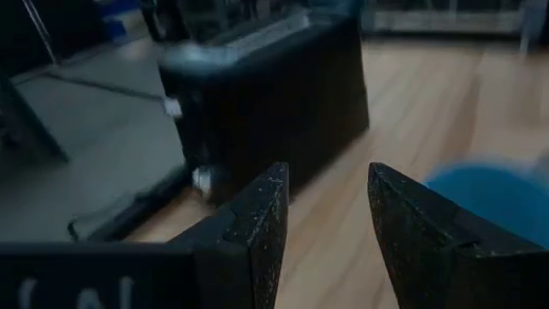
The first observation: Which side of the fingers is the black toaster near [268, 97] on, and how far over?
Left 4.2 cm.
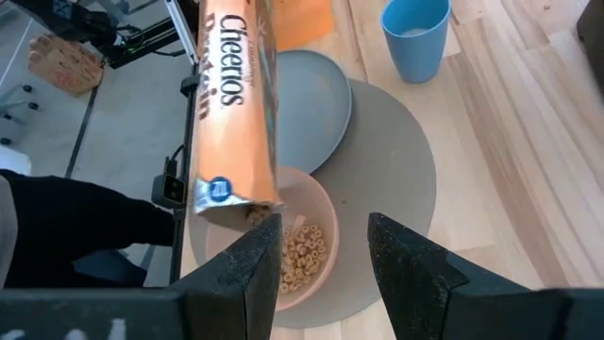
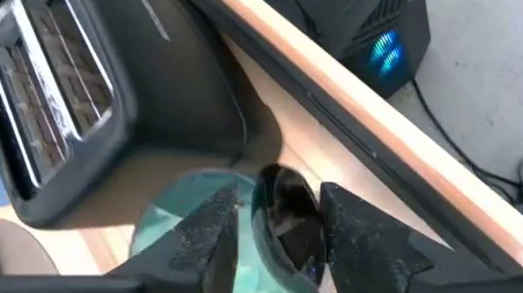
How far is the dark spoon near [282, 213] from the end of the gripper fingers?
0.7 cm.
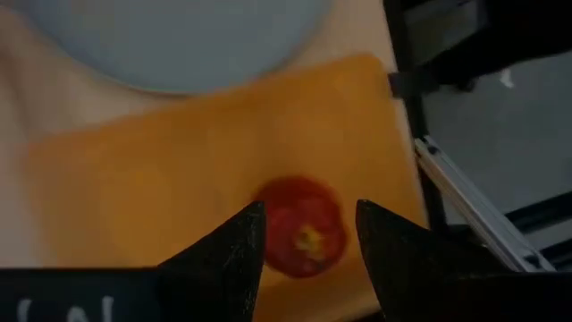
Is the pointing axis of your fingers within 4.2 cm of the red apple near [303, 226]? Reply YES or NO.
NO.
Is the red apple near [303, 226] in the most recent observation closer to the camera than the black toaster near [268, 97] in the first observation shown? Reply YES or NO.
YES.
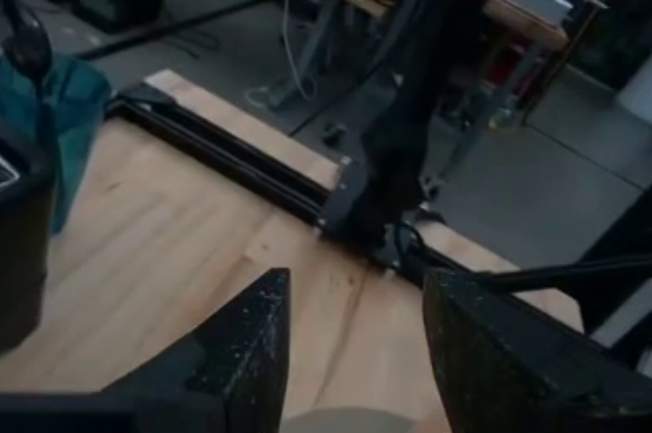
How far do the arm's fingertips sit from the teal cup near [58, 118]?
44.5 cm.
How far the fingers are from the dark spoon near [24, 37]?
44.1 cm.
